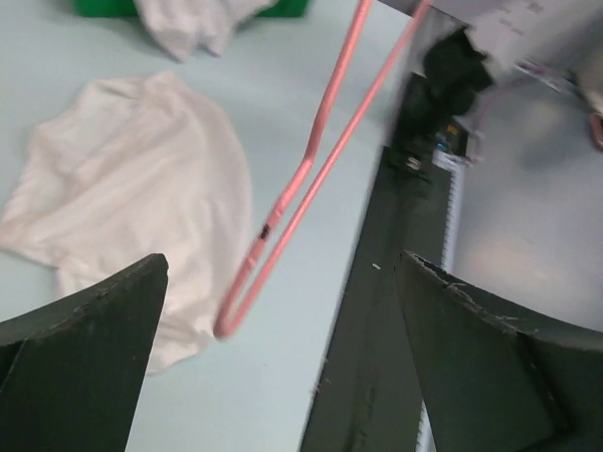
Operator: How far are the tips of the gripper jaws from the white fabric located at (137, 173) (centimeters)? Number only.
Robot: 32.8
